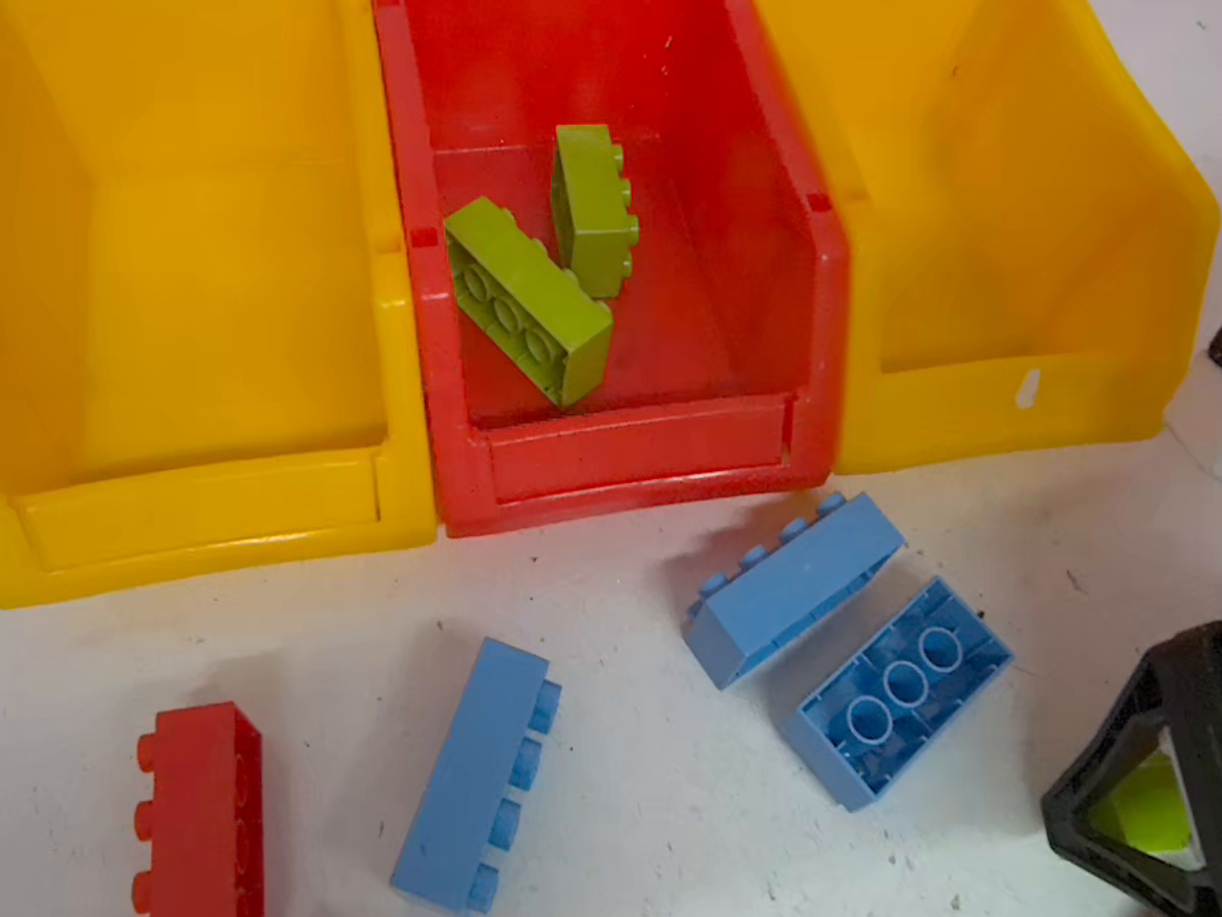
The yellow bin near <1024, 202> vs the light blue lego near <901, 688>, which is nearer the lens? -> light blue lego
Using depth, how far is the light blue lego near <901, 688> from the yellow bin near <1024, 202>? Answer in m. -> 0.188
